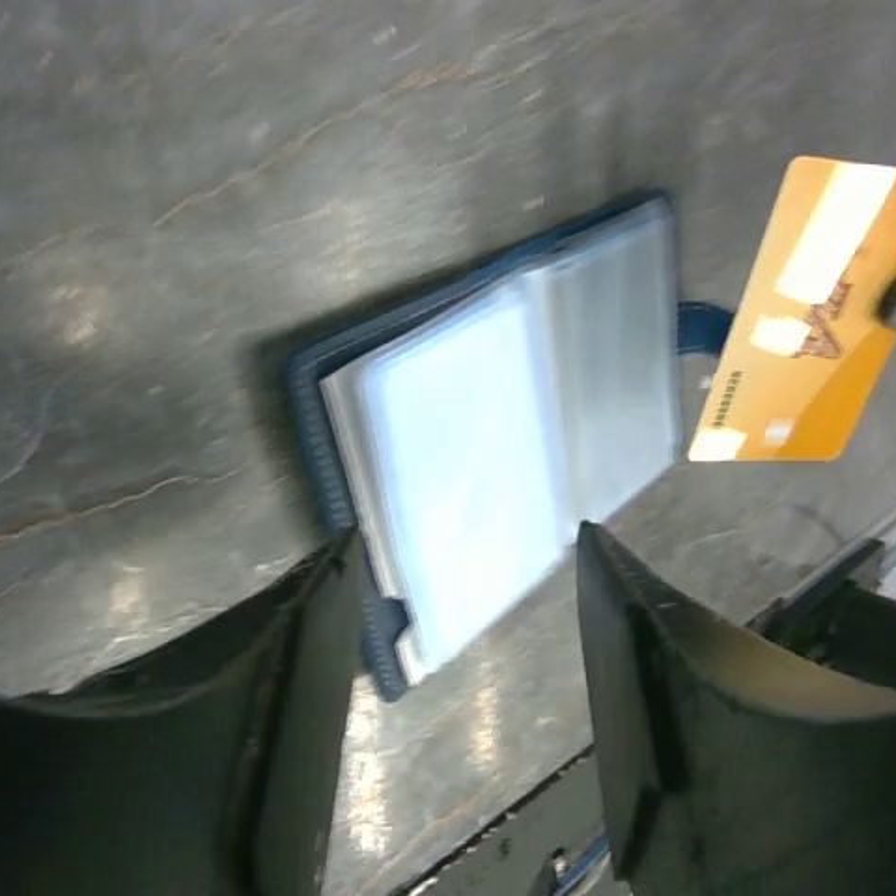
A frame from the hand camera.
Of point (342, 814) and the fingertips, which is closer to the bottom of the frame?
point (342, 814)
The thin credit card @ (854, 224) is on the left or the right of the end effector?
right
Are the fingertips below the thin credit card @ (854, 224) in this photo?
yes
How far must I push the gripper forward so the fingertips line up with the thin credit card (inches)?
3.1
